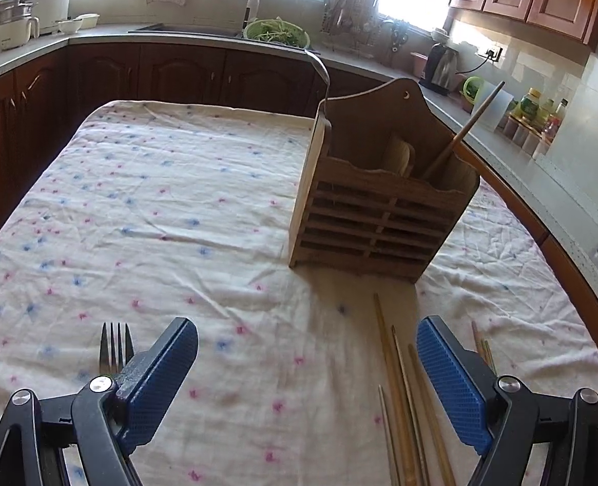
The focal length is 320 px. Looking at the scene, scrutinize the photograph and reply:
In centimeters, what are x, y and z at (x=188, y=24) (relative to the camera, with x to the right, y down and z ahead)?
(-58.4, -113.3, 129.9)

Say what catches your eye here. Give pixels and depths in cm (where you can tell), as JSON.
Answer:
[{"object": "metal spoon", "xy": [321, 74]}, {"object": "kettle", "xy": [440, 67], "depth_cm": 114.3}, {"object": "grey counter", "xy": [525, 174], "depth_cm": 62.7}, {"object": "flowered tablecloth", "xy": [155, 226], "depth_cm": 29.4}, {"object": "wooden stick", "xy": [466, 128], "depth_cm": 27.1}, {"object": "wooden utensil holder", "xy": [381, 210], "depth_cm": 26.1}]

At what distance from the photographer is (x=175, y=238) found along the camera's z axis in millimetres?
288

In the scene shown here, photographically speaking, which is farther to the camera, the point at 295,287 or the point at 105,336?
the point at 295,287

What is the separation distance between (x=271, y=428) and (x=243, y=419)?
20 mm

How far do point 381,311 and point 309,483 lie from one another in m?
0.167

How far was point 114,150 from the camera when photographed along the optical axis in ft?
1.237

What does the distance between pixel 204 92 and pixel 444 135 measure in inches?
43.44

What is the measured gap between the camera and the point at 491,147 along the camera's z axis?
0.709 meters

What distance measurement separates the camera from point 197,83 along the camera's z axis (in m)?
1.089

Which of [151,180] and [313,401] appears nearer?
[313,401]

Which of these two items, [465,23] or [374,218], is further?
[465,23]

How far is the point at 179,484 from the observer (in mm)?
140

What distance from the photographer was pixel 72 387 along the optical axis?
16.0 cm

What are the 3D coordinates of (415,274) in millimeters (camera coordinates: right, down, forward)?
(122, 34, 317)

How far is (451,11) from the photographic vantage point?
145.0cm

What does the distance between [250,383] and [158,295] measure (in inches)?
4.03

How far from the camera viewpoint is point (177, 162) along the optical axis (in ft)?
1.271
